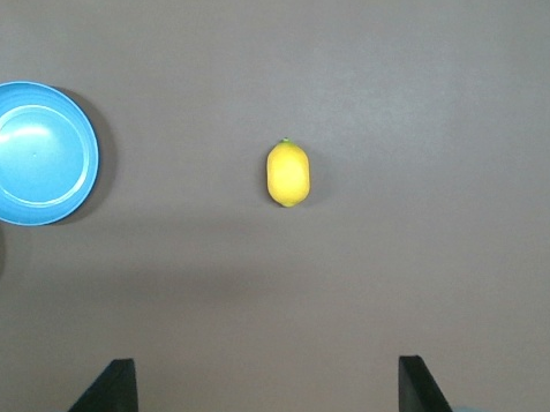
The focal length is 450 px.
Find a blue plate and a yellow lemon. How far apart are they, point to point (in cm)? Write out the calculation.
Blue plate: at (24, 147), depth: about 62.1 cm
Yellow lemon: at (288, 170), depth: about 58.3 cm
Difference in the image plane: about 37.3 cm
Depth difference = 62.1 - 58.3 = 3.8 cm
Total distance = sqrt(difference in the image plane^2 + depth difference^2) = sqrt(37.3^2 + 3.8^2) = 37.5 cm
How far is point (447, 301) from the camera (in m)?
0.664
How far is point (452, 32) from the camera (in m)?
0.625
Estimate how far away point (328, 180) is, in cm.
64.3
